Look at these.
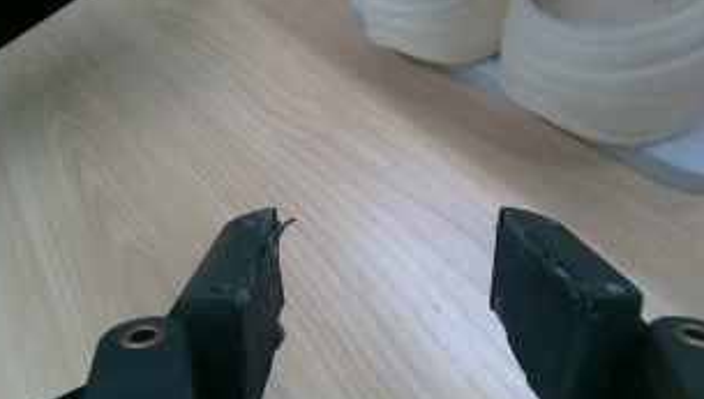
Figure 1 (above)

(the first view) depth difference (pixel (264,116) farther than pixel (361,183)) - 0.050 m
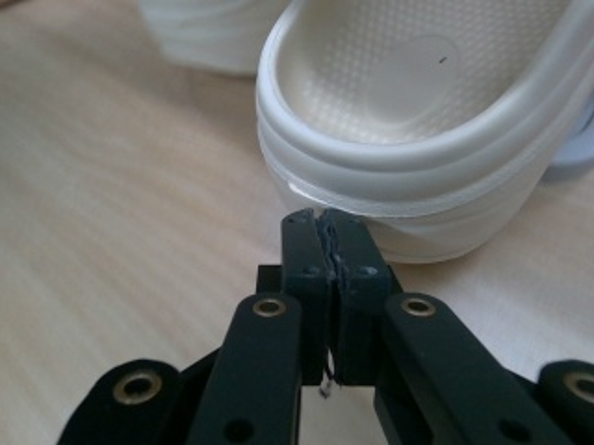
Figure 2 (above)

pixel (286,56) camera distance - 0.114 m
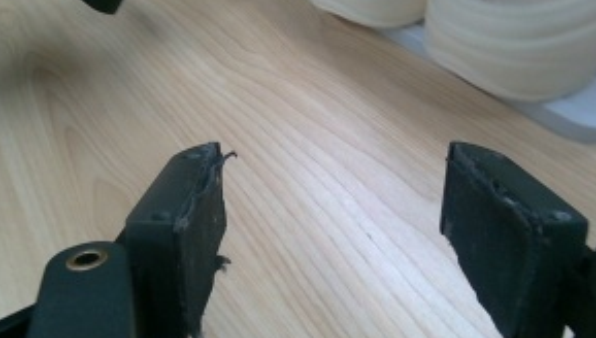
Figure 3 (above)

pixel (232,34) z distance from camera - 0.318 m
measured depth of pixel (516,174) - 0.084 m
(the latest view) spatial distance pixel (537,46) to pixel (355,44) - 0.119 m
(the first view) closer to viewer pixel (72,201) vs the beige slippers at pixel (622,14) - The beige slippers at pixel (622,14)
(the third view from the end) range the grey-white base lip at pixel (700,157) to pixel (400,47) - 0.139 m
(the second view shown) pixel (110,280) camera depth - 0.169 m
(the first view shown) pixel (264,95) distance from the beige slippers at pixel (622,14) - 0.193 m
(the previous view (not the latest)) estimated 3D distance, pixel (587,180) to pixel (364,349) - 0.117 m
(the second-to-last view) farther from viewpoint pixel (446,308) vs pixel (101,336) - Pixel (101,336)
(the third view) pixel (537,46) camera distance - 0.186 m
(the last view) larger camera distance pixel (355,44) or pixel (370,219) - Pixel (355,44)
